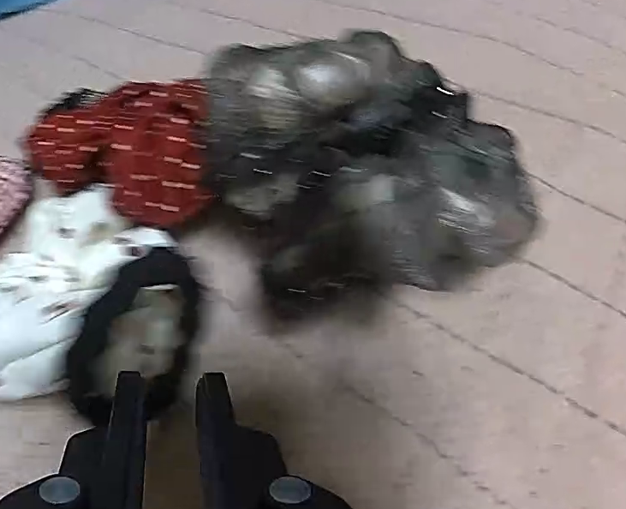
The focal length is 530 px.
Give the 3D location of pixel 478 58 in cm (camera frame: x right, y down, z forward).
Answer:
(8.0, -8.6, 22.2)

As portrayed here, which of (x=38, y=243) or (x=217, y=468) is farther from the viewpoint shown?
(x=38, y=243)

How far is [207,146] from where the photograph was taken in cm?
15.5

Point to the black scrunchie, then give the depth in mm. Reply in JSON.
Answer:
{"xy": [138, 333], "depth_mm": 148}

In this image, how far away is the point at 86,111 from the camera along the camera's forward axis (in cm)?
18.1

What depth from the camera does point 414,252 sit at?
0.114 metres

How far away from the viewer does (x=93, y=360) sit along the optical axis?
139mm

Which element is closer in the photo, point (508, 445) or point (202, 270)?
point (508, 445)

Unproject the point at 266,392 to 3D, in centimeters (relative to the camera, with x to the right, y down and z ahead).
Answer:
(-1.3, 4.2, 15.5)

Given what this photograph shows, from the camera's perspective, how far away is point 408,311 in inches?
6.43

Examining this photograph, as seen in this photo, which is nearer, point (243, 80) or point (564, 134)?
point (243, 80)

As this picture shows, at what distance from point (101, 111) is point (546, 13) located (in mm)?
224

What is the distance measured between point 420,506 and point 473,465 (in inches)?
0.71

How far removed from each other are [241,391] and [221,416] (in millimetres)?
57

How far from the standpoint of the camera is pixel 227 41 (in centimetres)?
26.8

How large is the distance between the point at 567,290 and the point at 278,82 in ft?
0.362

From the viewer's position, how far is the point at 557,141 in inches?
7.42

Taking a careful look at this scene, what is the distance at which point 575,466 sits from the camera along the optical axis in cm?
12.5
